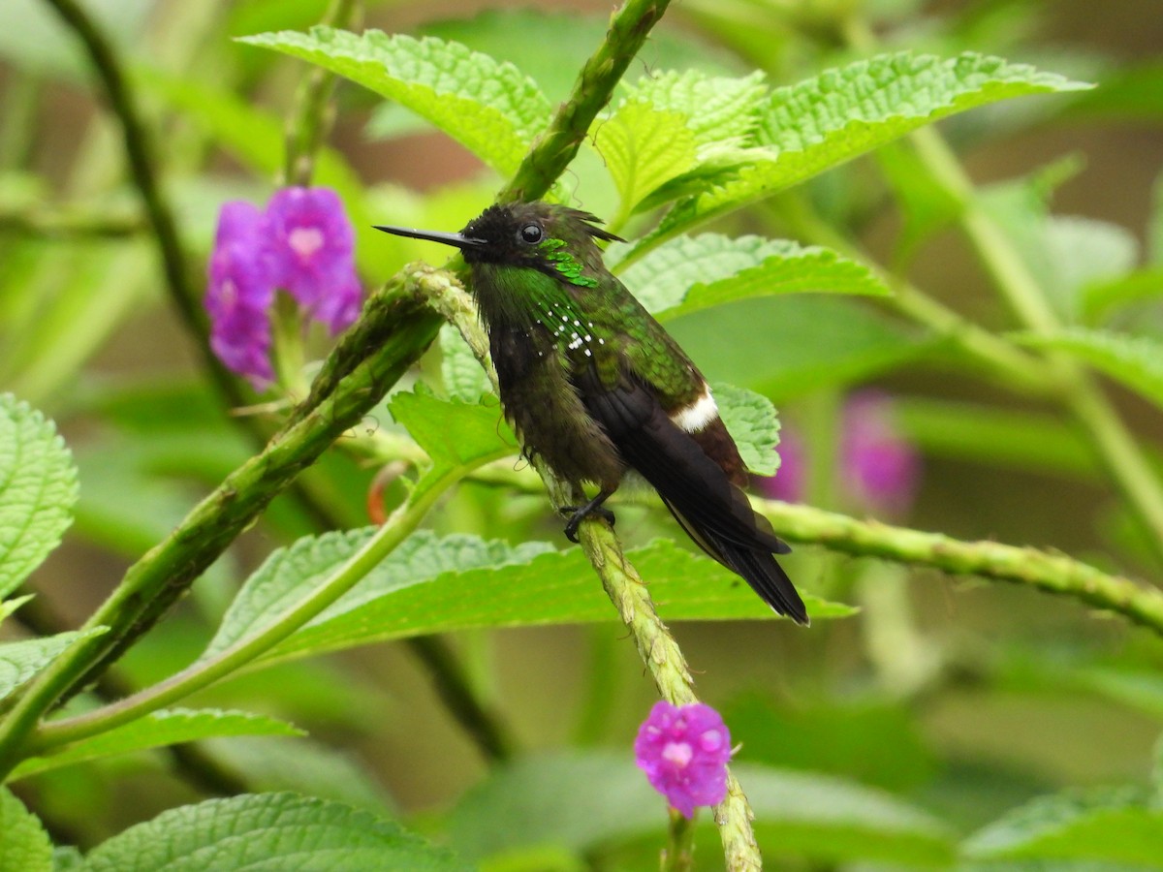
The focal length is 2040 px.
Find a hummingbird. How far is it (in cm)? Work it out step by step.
Position in the image: (607, 384)
Endpoints: (478, 216), (796, 621)
Size in pixels = sqrt((796 - 478)**2 + (621 - 216)**2) = 515 px
Physical size ~ 6.0 cm
Distance = focal length * physical size / size in pixels = 2040 * 6.0 / 515 = 23.8 cm
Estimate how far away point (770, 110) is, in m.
0.245
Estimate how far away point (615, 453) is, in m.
0.242
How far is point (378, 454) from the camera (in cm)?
25.9
